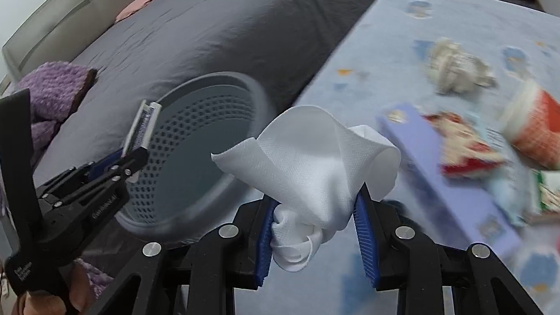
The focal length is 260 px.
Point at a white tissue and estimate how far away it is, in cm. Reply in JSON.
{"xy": [310, 163], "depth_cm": 10.9}
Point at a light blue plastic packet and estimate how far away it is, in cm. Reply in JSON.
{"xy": [502, 184], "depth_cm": 13.2}
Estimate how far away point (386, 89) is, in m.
0.291
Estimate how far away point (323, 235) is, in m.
0.104
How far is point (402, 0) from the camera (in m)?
0.451
